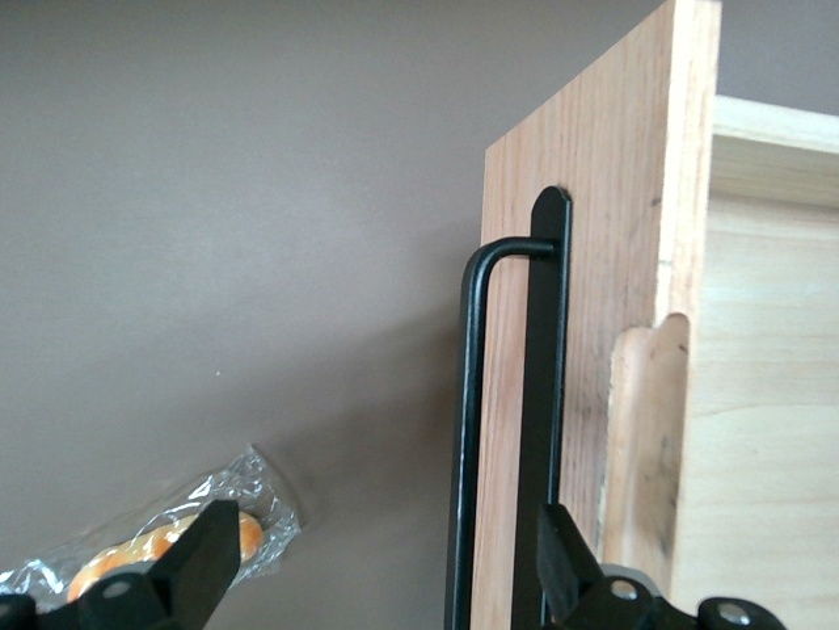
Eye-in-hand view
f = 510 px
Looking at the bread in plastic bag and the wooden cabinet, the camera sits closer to the wooden cabinet.
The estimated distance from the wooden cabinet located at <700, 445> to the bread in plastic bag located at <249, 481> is 0.315 m.
